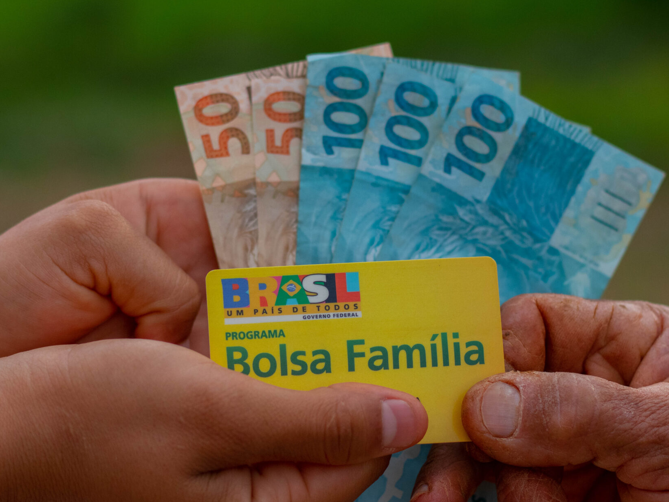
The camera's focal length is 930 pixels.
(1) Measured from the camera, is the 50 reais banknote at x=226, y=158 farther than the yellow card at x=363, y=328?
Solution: Yes
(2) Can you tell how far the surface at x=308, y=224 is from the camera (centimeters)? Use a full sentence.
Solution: The distance between the lens and the surface at x=308, y=224 is 29.2 cm.
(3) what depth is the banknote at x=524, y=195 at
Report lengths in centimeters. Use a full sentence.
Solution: Along the camera's viewing axis, the banknote at x=524, y=195 is 29.4 cm out.
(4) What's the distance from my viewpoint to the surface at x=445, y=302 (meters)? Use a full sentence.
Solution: From where the picture was taken, the surface at x=445, y=302 is about 0.247 m away.
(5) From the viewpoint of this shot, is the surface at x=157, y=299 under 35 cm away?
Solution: Yes
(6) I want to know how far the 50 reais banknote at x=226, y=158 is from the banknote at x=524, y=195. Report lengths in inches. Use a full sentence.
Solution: The distance separating the 50 reais banknote at x=226, y=158 and the banknote at x=524, y=195 is roughly 3.8 in.
